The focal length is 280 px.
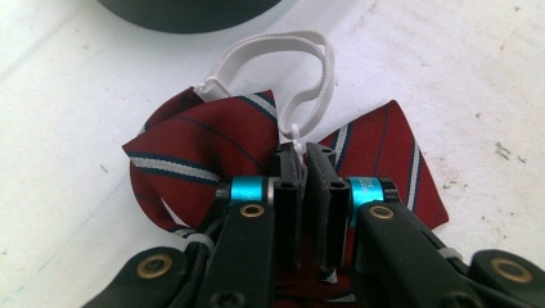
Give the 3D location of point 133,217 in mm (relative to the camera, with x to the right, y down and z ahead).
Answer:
(-67, 31, 135)

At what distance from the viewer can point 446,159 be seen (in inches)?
5.40

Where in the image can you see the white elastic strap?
(328,73)

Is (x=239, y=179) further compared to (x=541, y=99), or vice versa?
(x=541, y=99)

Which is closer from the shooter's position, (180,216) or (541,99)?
(180,216)

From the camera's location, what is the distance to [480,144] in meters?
0.139

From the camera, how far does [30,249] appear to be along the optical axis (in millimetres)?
132

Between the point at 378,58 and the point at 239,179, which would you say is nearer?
the point at 239,179

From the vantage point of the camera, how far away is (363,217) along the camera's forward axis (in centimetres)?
6.8

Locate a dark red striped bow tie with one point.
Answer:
(212, 145)

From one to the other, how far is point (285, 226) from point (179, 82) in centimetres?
10.4

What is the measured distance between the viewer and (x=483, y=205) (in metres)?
0.132

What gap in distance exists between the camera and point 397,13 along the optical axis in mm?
154

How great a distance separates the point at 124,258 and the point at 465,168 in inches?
6.74

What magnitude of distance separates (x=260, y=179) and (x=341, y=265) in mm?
35

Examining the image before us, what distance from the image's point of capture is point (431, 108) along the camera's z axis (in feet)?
0.468

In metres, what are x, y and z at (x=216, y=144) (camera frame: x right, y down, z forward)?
(-0.018, -0.003, 0.091)

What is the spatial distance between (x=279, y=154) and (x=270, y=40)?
0.178ft

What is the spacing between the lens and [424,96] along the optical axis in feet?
0.473
